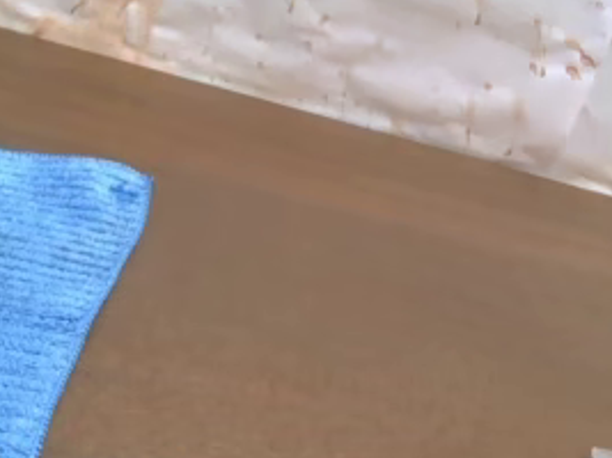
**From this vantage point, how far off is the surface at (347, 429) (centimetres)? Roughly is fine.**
34 cm, roughly.

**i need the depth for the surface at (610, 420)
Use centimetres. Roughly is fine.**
Depth: 40 cm.

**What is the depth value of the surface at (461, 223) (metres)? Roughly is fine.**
Depth: 0.53 m.

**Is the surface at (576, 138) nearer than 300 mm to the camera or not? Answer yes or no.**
No

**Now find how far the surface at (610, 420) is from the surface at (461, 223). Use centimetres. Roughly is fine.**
Around 18 cm.

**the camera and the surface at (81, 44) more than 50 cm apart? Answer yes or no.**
Yes

